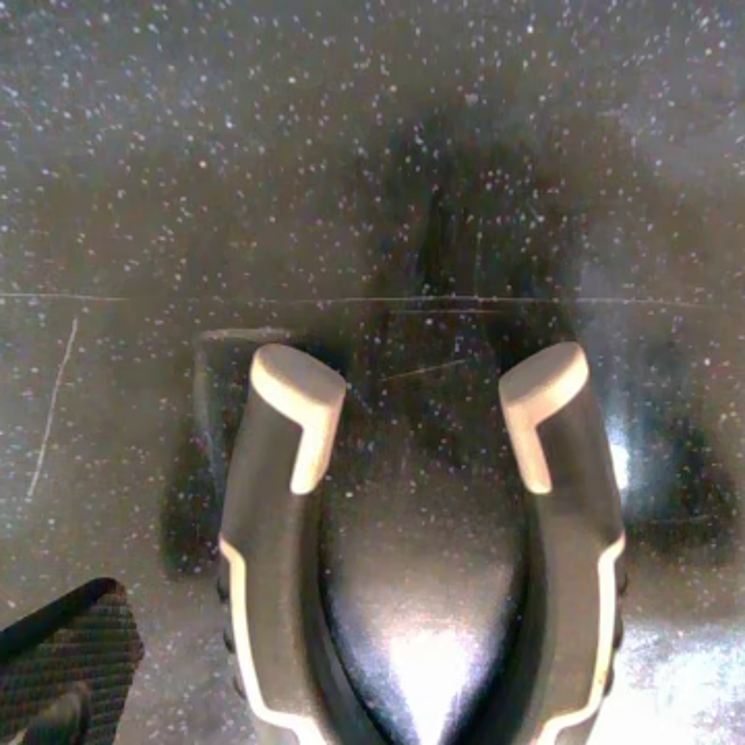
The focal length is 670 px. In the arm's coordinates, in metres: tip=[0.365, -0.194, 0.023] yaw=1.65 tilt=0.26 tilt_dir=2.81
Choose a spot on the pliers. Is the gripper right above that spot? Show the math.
Pliers: pixel (292, 520)
Spot straight below the gripper: (439, 583)
Offset right in the picture ≈ -0.020 m
Offset up in the picture ≈ 0.018 m
Picture right, in the arm's axes = (cos(yaw), sin(yaw)) = (cos(1.65), sin(1.65)) = (-0.079, 0.997)
Picture up, in the arm's axes = (-sin(yaw), cos(yaw)) = (-0.997, -0.079)
Move = offset right · picture right + offset up · picture up = -0.020 · (-0.079, 0.997) + 0.018 · (-0.997, -0.079) = (-0.016, -0.021) m
New position = tip + move = (0.365, -0.194) + (-0.016, -0.021) = (0.349, -0.215) m
Distance to move = √((-0.016)² + (-0.021)²) = 0.026 m
Lined up (within 0.02 m)? 0.026 ≥ 0.02, so no
